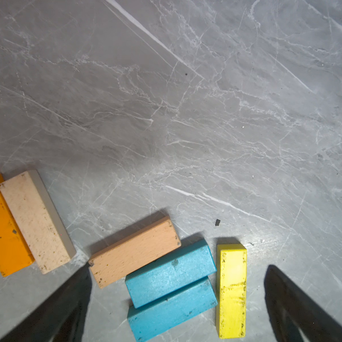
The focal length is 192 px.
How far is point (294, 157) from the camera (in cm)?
21.7
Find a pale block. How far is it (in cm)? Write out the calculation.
Pixel: (38, 224)
Edge pixels: (16, 176), (60, 265)
Apparent span = sqrt((60 - 16)^2 + (265 - 176)^2) = 99 px
True span ≈ 8.8 cm
Depth = focal length * true span / apparent span = 192 * 8.8 / 99 = 17.1 cm
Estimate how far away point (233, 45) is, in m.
0.206
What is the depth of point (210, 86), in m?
0.205
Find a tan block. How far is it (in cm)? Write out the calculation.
Pixel: (133, 251)
Edge pixels: (126, 237), (142, 267)
Apparent span = sqrt((142 - 126)^2 + (267 - 237)^2) = 34 px
True span ≈ 3.2 cm
Depth = focal length * true span / apparent span = 192 * 3.2 / 34 = 18.1 cm
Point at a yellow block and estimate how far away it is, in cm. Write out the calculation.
Pixel: (231, 290)
Edge pixels: (217, 291), (246, 291)
Apparent span = 246 - 217 = 29 px
True span ≈ 3.2 cm
Depth = focal length * true span / apparent span = 192 * 3.2 / 29 = 21.2 cm
